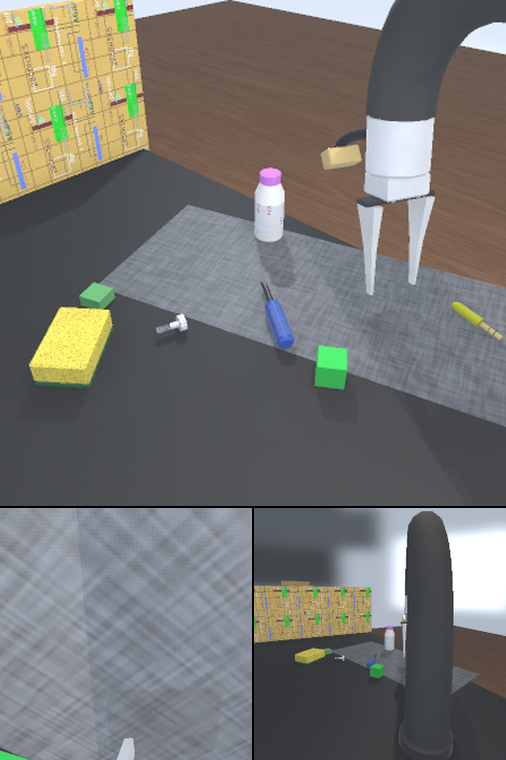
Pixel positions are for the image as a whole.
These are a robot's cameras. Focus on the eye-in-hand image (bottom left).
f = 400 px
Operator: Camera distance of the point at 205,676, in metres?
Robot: about 0.183 m
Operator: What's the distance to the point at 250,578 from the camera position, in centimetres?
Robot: about 14.7 cm
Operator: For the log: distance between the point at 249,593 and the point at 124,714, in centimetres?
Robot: about 9.6 cm
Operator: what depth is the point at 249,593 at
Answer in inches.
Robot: about 5.9 in
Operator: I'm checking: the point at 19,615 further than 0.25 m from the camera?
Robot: no
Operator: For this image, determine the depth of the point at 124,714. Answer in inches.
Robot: about 8.2 in
